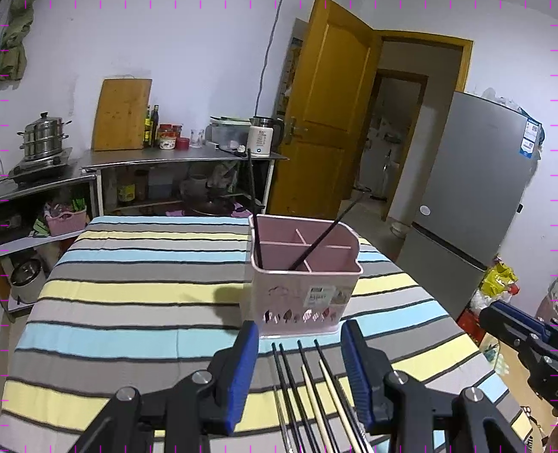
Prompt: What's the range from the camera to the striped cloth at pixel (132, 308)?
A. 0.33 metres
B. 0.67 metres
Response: A

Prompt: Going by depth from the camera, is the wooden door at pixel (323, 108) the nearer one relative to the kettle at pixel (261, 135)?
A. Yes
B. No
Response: B

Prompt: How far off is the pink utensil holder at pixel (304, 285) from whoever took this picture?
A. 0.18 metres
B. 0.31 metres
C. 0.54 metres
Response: B

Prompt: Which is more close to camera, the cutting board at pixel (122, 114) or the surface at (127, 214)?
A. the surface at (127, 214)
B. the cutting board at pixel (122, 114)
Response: B

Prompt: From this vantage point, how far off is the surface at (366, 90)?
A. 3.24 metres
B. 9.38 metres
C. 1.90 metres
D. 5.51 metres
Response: C

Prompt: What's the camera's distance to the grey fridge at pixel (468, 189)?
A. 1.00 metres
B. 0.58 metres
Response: A

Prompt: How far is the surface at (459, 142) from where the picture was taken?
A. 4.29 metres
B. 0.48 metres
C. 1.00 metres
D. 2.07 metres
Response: C

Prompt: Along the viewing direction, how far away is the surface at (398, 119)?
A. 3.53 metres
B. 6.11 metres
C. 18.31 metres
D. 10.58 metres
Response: A

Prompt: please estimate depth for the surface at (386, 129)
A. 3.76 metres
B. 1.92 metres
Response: A

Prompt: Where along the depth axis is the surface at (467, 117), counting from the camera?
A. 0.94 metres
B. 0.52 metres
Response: A

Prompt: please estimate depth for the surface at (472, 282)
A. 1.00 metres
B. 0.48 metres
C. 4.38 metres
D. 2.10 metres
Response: A

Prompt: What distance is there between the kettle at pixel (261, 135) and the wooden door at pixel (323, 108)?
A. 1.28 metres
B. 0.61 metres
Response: B

